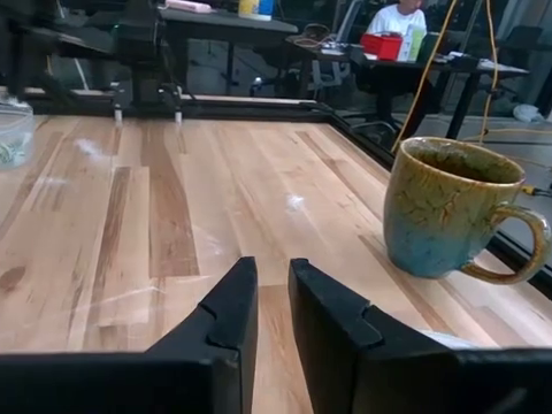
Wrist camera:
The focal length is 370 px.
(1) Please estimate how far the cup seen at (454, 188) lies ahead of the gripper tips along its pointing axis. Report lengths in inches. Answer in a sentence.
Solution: The remaining forward travel before the fingers are even with the cup seen at (454, 188) is 7.1 in.
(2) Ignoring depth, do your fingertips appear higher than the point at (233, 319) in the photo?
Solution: Yes.
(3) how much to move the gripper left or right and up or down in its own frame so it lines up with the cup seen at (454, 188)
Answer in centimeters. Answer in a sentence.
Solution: The in-plane displacement from the gripper axis to the cup seen at (454, 188) amounts to 15.5 cm to the right and 3.0 cm down.
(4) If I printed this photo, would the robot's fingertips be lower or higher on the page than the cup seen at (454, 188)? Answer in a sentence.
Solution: In the photo, the robot's fingertips appear lower than the cup seen at (454, 188).
